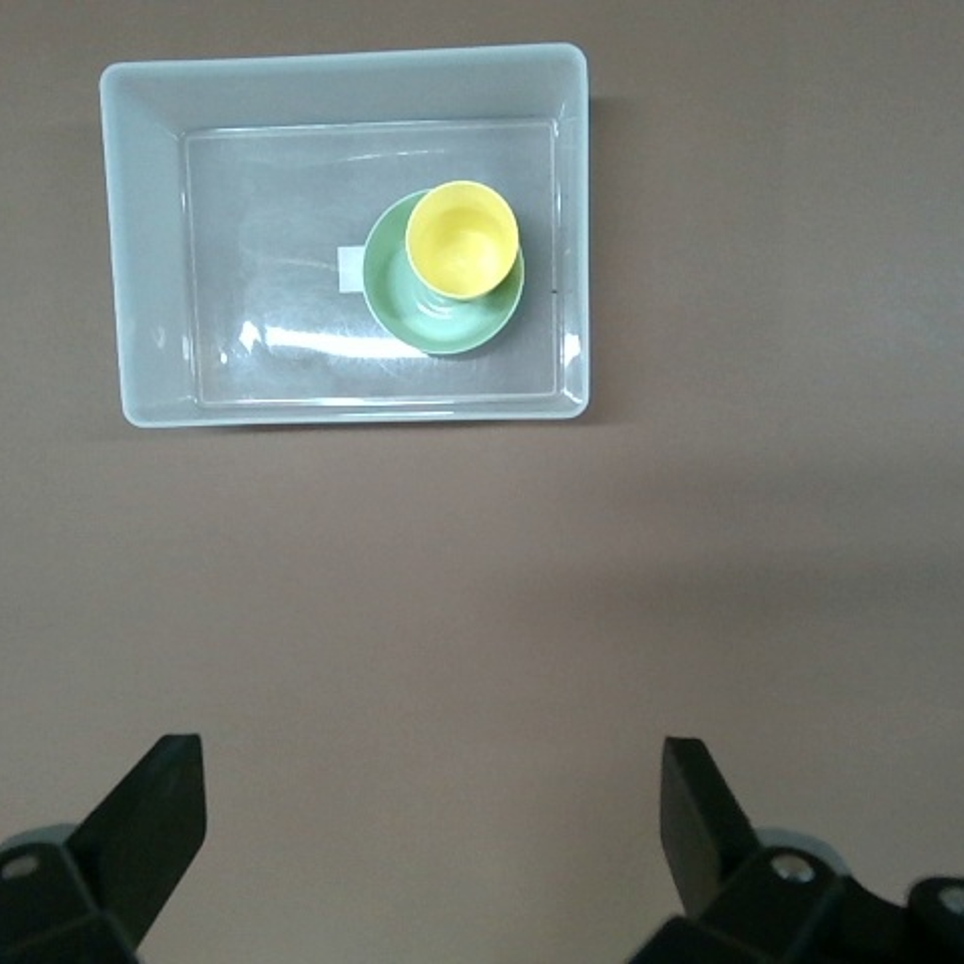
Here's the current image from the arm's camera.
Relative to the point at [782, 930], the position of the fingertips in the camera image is higher.
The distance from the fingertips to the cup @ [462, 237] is 439 millimeters.
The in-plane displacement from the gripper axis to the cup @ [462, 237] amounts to 4 millimeters left and 203 millimeters up.
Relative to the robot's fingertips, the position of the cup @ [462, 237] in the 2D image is higher.
